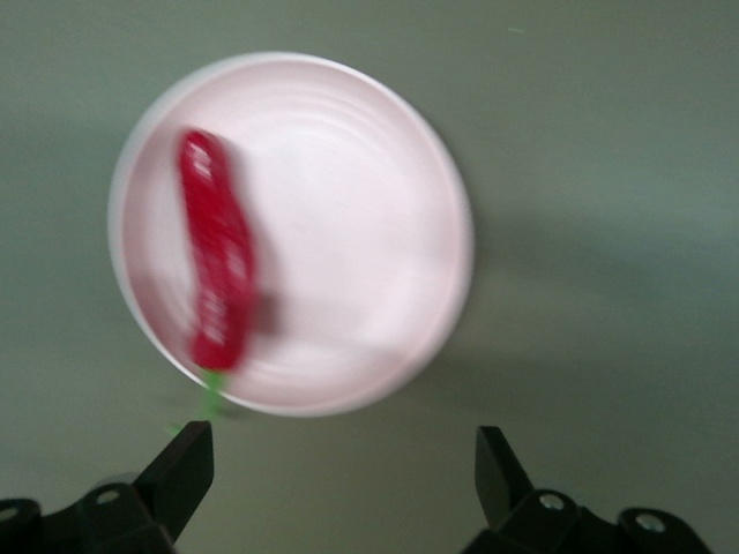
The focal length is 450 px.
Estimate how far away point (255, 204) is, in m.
0.26
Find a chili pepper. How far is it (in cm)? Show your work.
Location: (216, 267)
Edge pixels: (211, 135), (226, 375)
Size in pixels = sqrt((226 - 211)**2 + (375 - 135)**2) = 240 px
Real size ~ 13.9 cm
Depth = focal length * real size / size in pixels = 450 * 13.9 / 240 = 26.1 cm
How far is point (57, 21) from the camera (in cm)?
26.0
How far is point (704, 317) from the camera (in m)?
0.26
